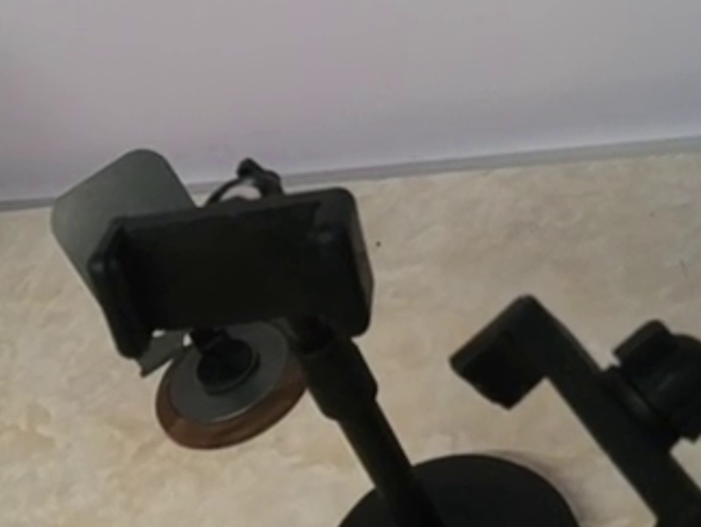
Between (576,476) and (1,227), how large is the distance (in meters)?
0.538

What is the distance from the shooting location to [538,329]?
244mm

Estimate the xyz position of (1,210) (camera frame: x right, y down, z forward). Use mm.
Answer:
(-292, -43, 892)

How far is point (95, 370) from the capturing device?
2.142 ft

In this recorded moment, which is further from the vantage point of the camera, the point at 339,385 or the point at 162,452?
the point at 162,452

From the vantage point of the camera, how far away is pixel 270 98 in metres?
0.723

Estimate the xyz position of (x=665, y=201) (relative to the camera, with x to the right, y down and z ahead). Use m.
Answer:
(0.165, -0.032, 0.570)

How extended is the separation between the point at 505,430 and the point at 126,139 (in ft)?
1.380

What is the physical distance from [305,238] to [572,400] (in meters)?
0.087

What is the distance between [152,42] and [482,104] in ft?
0.744

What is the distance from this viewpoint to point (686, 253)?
0.537 meters

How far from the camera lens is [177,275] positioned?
0.299 meters

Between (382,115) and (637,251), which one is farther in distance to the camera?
(382,115)

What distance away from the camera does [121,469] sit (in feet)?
1.896

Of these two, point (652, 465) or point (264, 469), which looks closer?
point (652, 465)

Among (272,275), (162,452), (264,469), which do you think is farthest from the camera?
(162,452)

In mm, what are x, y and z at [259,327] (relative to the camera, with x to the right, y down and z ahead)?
(-50, 35, 608)

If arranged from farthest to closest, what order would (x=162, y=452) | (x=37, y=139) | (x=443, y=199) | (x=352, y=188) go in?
1. (x=37, y=139)
2. (x=352, y=188)
3. (x=443, y=199)
4. (x=162, y=452)

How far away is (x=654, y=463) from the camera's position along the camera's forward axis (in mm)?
217

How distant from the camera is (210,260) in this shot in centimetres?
29.6

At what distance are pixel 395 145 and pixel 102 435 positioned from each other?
0.266m

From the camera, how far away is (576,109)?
64.4 cm

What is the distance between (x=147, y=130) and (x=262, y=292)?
1.692 ft
